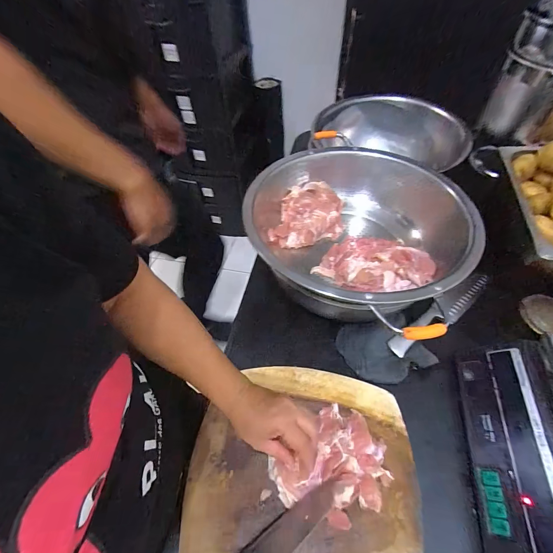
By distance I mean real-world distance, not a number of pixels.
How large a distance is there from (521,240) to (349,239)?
33.9 centimetres

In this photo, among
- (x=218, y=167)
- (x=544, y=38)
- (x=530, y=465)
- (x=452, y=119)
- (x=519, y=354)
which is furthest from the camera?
(x=218, y=167)

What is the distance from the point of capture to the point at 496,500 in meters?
0.359

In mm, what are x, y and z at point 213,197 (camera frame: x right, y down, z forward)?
(-326, -411, 1512)

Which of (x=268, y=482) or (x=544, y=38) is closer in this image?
(x=268, y=482)

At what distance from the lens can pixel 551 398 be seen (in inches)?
14.52

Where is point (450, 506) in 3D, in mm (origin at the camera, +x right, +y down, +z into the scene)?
(238, 315, 399)

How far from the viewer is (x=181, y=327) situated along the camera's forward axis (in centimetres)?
35.3

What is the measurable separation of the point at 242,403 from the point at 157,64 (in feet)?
3.839

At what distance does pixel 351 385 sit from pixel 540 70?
0.701 metres

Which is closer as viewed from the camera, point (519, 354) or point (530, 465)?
point (530, 465)

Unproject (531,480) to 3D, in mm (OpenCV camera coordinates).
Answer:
(301, 240, 344)

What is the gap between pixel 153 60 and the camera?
3.316 feet

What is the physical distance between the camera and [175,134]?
0.949m

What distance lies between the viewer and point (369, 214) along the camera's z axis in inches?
24.74

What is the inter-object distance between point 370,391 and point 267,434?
179 mm

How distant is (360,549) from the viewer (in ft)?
1.127

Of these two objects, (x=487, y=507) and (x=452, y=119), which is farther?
(x=452, y=119)

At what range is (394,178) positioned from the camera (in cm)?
61.0

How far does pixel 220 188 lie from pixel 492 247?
3.872 ft

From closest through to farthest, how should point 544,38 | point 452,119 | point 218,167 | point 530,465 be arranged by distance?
point 530,465, point 544,38, point 452,119, point 218,167

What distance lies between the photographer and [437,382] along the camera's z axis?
0.473 meters

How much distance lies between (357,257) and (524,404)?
0.983 feet
